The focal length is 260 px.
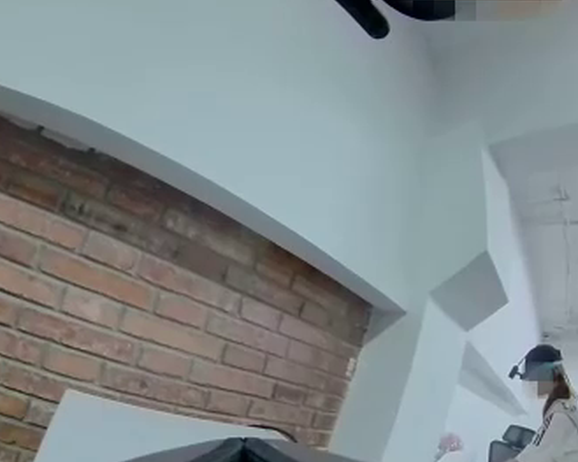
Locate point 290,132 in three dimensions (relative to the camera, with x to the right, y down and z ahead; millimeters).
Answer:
(7, -216, 600)

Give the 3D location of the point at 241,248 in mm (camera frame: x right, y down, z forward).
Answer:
(-109, 39, 613)

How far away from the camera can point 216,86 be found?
513 mm

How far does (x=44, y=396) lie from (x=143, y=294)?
0.284 m

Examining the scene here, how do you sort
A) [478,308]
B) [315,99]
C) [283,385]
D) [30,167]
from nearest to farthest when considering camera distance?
[30,167] < [283,385] < [315,99] < [478,308]

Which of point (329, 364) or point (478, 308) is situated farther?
point (478, 308)

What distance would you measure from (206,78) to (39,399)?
0.699 metres

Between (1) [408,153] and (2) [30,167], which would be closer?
(2) [30,167]

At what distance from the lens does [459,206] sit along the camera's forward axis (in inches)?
31.90

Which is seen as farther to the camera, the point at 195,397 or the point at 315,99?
the point at 315,99

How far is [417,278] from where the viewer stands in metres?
0.798

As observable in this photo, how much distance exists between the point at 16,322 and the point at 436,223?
1.110 metres

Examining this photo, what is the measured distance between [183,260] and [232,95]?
351 mm

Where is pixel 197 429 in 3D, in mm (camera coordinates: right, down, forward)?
(-140, 311, 322)

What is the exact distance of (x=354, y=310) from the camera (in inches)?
32.04

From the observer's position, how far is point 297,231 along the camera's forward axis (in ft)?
1.814

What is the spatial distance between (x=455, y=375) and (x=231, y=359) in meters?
0.834

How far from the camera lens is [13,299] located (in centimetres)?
31.2

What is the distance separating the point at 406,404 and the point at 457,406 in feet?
3.782

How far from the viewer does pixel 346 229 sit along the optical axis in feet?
2.126

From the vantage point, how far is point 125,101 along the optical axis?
1.307 ft

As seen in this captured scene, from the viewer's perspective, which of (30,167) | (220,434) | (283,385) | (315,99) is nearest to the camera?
(220,434)

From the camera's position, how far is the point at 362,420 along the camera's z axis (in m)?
0.650
